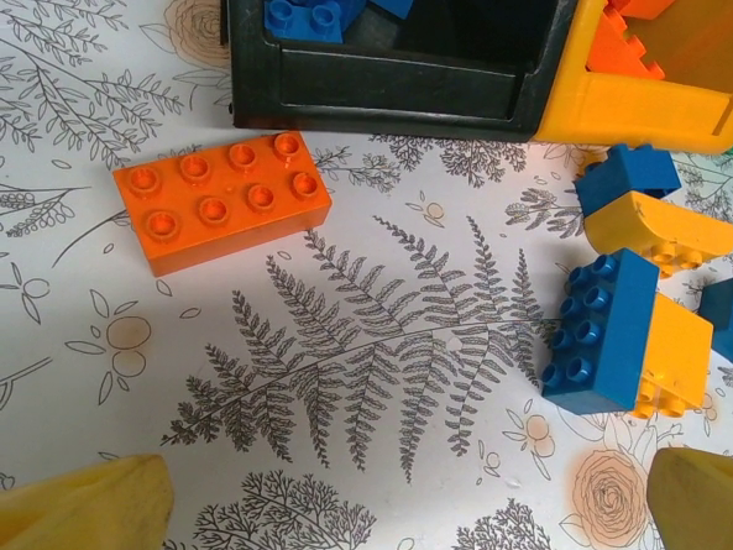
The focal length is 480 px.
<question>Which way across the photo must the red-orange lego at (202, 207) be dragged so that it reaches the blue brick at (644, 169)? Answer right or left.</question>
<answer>right</answer>
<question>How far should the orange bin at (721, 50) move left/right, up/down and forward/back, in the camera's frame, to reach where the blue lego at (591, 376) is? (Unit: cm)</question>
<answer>left: 8.8 centimetres; down: 15.1 centimetres; back: 5.8 centimetres</answer>
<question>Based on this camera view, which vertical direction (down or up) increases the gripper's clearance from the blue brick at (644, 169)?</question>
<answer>down</answer>
